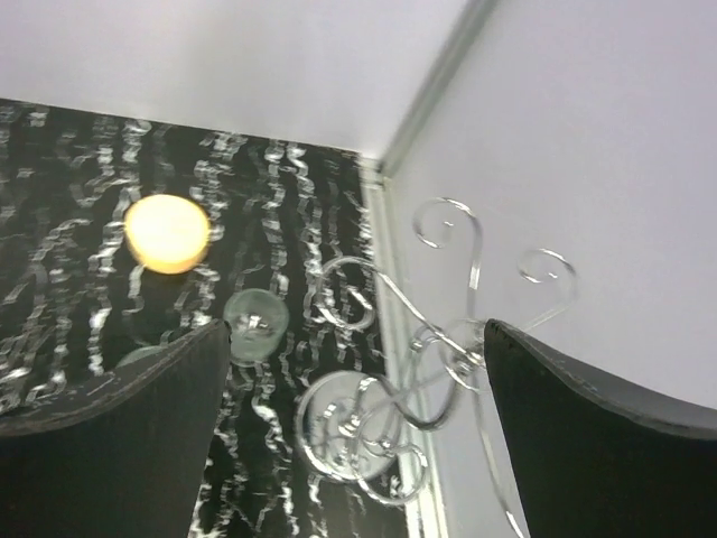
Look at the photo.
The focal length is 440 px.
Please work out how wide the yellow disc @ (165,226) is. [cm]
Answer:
Approx. 10.5 cm
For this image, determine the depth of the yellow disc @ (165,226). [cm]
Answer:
Approx. 59.3 cm
